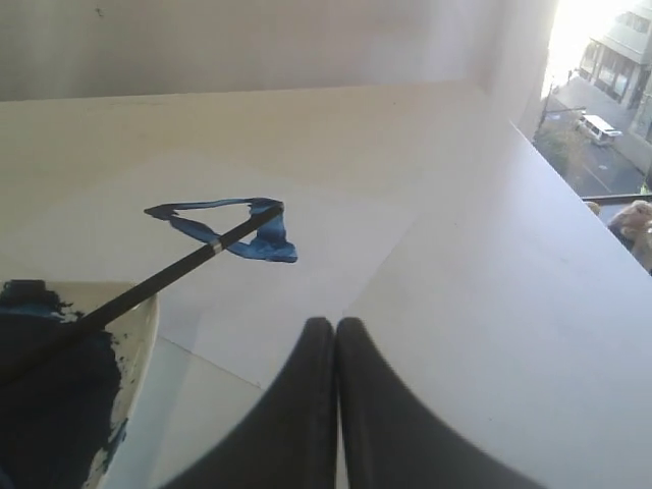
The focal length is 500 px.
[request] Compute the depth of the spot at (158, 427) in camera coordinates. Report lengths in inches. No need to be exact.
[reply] 11
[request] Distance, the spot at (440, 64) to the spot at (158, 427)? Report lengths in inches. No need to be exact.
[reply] 27
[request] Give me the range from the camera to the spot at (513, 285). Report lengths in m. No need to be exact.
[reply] 0.38
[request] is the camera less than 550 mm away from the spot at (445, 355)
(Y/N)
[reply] Y
